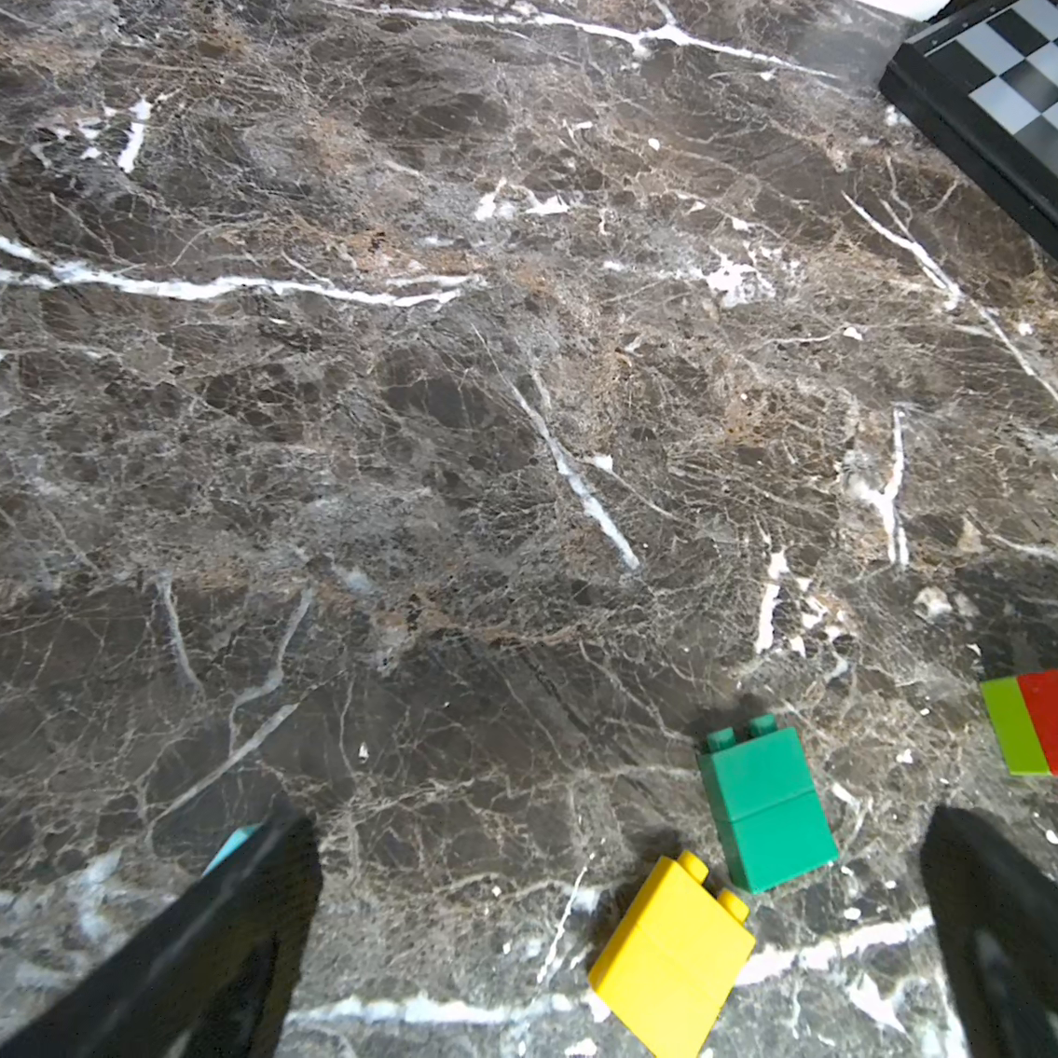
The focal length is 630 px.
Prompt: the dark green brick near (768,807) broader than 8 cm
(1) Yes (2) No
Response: (2) No

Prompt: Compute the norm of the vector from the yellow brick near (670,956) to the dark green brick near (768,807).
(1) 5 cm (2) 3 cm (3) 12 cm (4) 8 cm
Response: (1) 5 cm

